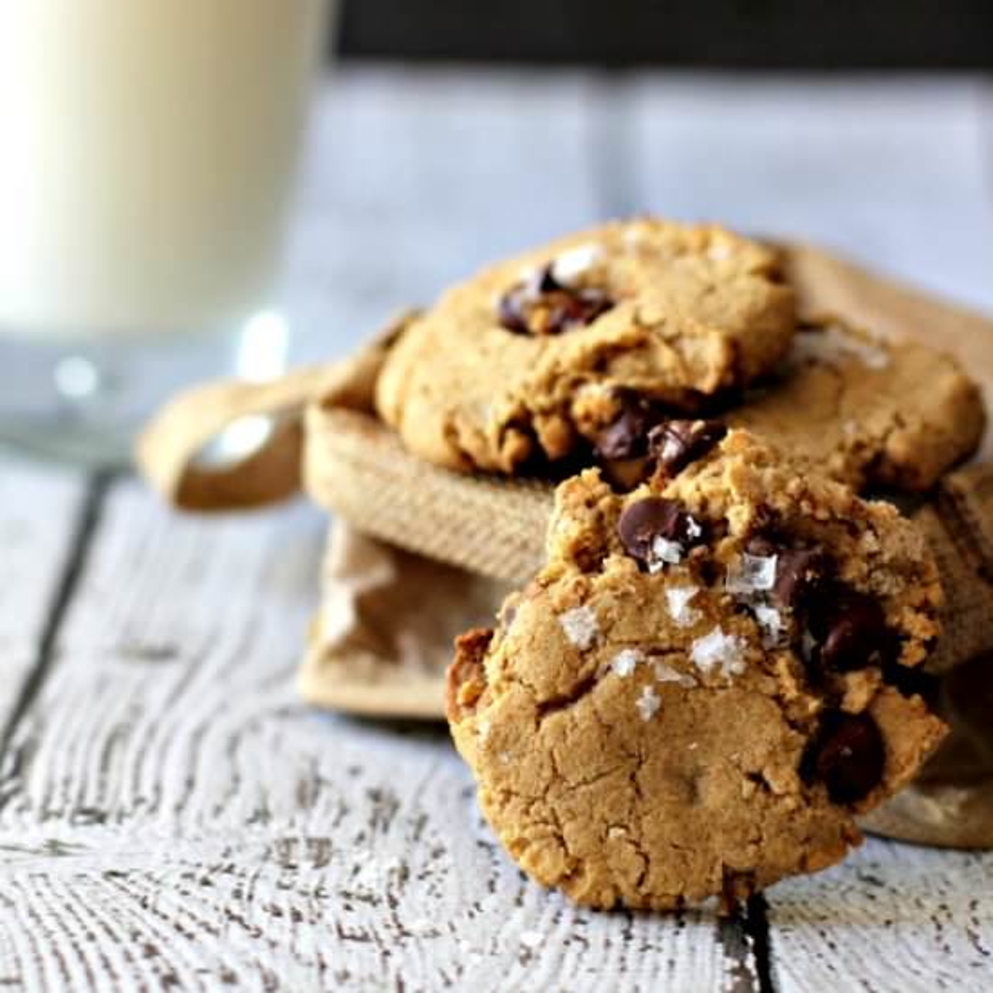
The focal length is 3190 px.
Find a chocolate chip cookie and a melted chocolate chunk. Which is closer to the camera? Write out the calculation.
Chocolate chip cookie: pixel (699, 677), depth ≈ 45.1 cm
Melted chocolate chunk: pixel (549, 306), depth ≈ 51.1 cm
Comparison: 45.1 < 51.1
Closer to the camera: chocolate chip cookie
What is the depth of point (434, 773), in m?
0.510
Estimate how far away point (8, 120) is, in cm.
64.3
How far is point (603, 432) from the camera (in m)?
0.488
